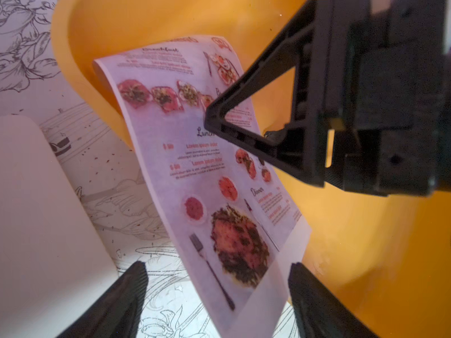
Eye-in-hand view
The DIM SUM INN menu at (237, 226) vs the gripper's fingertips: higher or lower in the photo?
higher
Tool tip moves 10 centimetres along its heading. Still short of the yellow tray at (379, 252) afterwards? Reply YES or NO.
NO
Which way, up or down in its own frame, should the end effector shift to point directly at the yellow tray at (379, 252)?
down
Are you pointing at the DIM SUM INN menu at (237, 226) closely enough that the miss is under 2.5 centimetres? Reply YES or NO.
YES
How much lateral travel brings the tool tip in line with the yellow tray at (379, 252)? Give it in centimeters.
17.2 right
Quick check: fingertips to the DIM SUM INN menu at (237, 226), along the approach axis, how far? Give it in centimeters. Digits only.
2.3
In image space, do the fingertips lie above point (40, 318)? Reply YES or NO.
YES
